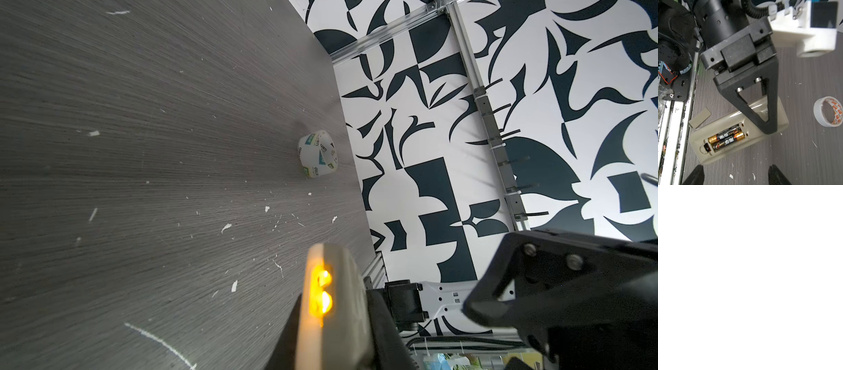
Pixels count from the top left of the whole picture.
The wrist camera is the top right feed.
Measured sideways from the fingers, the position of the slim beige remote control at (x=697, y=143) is 5 centimetres to the left.
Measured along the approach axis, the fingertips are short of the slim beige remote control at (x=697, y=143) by 5 centimetres.
